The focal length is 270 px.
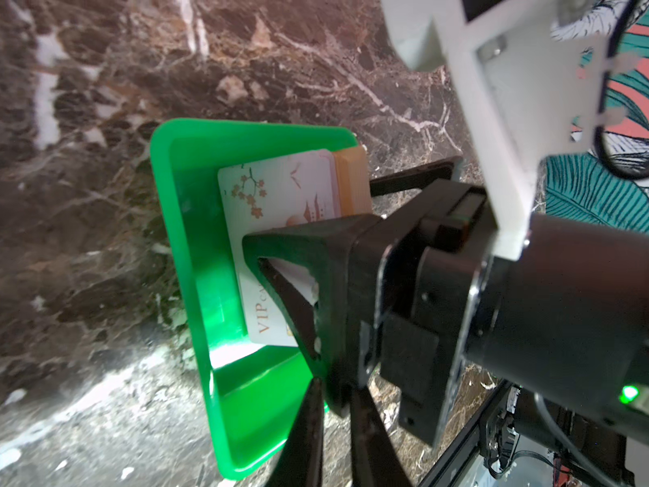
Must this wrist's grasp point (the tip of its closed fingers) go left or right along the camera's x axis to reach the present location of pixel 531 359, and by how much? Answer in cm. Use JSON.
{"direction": "right", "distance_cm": 5.8}

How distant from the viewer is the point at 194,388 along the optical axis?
14.2 cm

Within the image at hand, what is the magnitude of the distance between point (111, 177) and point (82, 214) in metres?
0.02

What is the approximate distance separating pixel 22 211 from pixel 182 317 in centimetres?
6.9

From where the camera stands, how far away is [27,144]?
3.97 inches

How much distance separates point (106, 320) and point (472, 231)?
0.473 ft

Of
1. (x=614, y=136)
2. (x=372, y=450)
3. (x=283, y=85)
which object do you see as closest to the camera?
(x=372, y=450)

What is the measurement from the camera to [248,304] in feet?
0.48

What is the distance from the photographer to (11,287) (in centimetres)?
10.1

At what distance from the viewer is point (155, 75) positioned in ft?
0.40

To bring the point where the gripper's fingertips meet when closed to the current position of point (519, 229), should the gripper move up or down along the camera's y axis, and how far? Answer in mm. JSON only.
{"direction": "up", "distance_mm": 52}

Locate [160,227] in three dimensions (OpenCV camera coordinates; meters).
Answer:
(-0.075, -0.007, 0.128)

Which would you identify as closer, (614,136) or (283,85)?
(283,85)

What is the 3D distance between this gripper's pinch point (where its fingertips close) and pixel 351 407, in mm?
17

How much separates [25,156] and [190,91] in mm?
66

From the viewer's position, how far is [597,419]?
0.08 metres

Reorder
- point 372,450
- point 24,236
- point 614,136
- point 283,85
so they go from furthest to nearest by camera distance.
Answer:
point 614,136 > point 283,85 > point 24,236 > point 372,450

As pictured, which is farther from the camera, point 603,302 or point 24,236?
point 24,236

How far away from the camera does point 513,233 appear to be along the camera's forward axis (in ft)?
0.25

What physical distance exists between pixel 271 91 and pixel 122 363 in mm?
146

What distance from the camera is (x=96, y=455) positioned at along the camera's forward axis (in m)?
0.12

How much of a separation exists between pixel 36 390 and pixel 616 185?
78.8cm

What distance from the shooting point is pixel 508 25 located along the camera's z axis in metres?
0.06

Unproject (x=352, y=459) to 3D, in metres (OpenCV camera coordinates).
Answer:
(0.008, 0.056, 0.077)

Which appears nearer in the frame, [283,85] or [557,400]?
[557,400]

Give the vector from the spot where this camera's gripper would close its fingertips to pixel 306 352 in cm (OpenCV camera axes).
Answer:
(-1.0, -0.8, 1.4)

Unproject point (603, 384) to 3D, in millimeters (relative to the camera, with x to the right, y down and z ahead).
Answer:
(74, 35, 71)
